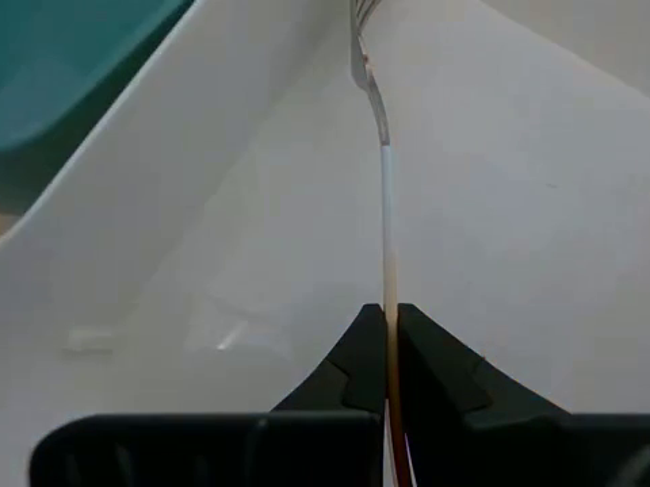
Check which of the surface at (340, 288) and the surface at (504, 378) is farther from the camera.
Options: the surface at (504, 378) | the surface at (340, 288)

the surface at (340, 288)

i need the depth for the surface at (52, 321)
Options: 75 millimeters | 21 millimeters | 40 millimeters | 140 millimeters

140 millimeters

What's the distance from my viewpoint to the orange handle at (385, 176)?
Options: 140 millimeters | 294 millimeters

140 millimeters

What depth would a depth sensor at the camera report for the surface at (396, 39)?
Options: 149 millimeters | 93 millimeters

149 millimeters

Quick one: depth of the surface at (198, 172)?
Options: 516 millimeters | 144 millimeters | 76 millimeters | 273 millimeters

144 millimeters

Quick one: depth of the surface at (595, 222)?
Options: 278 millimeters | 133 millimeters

133 millimeters

